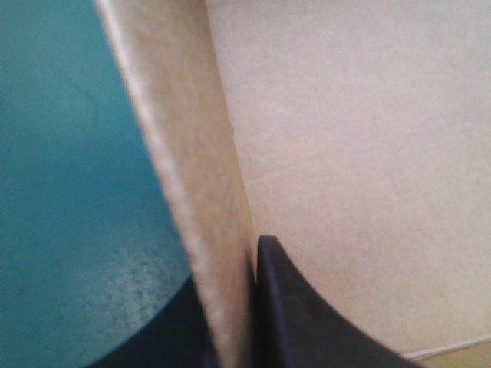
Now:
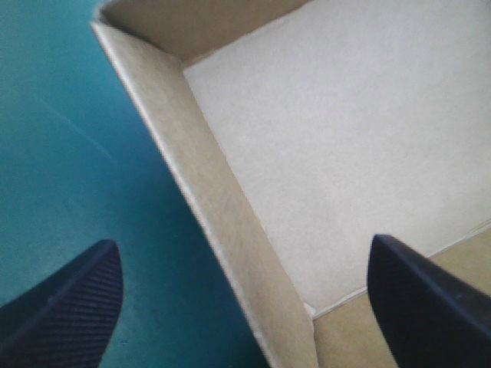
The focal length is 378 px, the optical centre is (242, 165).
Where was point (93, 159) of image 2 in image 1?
[136, 162]
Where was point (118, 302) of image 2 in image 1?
on the gripper
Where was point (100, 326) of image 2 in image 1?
on the gripper
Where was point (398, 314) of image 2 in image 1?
on the gripper
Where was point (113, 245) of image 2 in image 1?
on the gripper
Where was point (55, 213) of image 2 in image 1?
[99, 209]
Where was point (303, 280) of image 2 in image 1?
hidden
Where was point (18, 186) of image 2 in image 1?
[72, 181]
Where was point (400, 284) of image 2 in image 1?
on the gripper
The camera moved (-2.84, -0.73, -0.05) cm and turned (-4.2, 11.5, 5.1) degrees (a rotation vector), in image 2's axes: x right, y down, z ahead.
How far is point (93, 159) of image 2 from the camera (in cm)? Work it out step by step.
In image 1: (136, 162)
Lens distortion: small
Without the rotation = (136, 162) rotated by (4.2, -11.5, -5.1) degrees = (47, 147)
Parallax in x = 47 - 93 = -46 px
Pixels from centre = 47 - 242 = -195 px
Depth = (focal length * move right - pixels from centre * move ahead) / parallax = (378 * (-2.84) - (-195) * (-0.05)) / (-46) = (-1073.52 - 9.75) / (-46) = -1083.27 / (-46) = 23.5 cm
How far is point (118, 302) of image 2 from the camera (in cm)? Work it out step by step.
In image 1: it moves with the camera, so can't triangulate
Depth: about 11.6 cm
